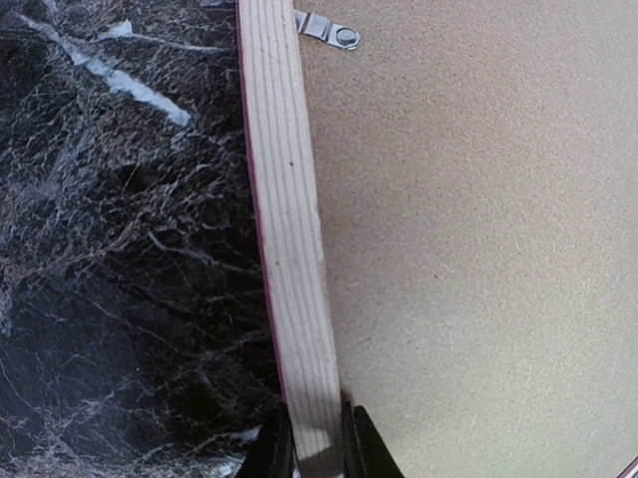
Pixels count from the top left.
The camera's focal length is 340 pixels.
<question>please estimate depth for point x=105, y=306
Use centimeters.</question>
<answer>8.8 cm.</answer>
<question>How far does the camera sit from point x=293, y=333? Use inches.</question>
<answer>3.4 in.</answer>
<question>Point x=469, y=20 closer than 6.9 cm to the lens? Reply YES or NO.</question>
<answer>NO.</answer>
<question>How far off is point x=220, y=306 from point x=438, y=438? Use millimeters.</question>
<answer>94 mm.</answer>
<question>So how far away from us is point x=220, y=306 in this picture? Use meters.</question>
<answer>0.096 m.</answer>
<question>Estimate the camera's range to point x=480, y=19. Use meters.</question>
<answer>0.101 m.</answer>
